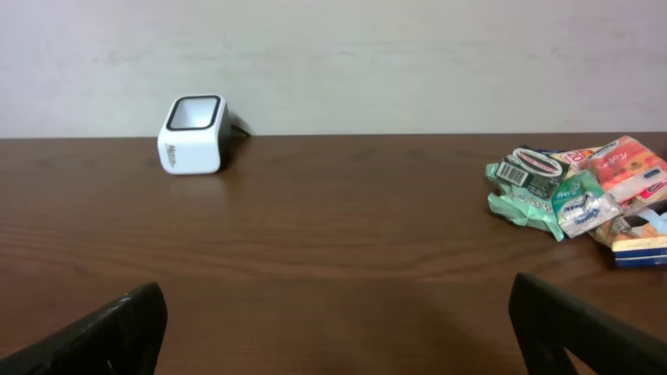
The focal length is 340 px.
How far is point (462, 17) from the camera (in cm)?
52.0
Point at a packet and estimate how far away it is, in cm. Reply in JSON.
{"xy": [524, 208], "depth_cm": 36.8}
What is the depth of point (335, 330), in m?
0.277
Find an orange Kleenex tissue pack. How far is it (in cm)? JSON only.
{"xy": [628, 168], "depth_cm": 35.3}
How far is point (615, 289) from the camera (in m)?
0.304
